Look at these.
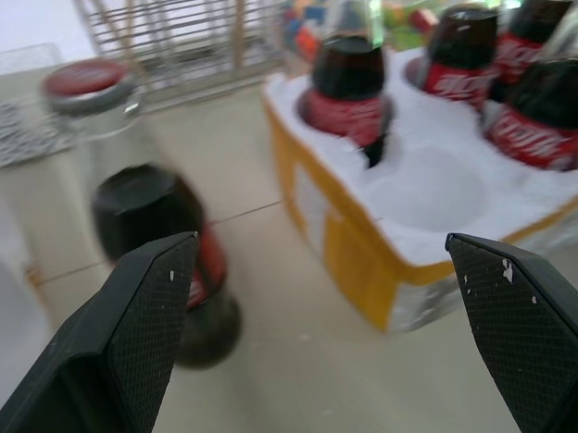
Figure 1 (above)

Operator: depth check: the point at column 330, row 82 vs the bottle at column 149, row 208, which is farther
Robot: the point at column 330, row 82
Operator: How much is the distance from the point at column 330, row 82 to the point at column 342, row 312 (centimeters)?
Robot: around 15.3 cm
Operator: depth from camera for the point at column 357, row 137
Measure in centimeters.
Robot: around 23.2 cm
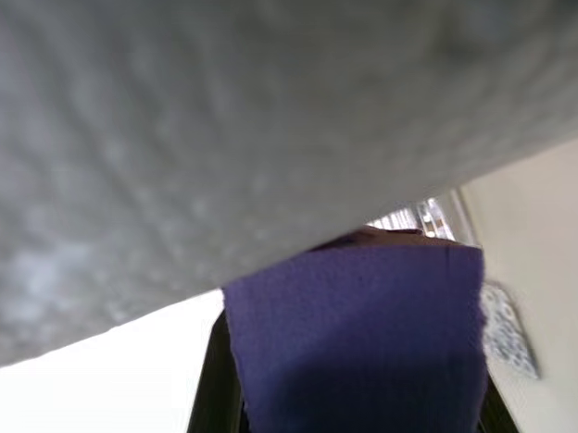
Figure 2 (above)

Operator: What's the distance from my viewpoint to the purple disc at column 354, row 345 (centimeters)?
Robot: around 5.9 cm
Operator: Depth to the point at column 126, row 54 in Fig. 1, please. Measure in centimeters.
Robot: around 41.1 cm
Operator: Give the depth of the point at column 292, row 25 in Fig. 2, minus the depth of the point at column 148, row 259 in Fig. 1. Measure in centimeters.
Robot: -4.0 cm
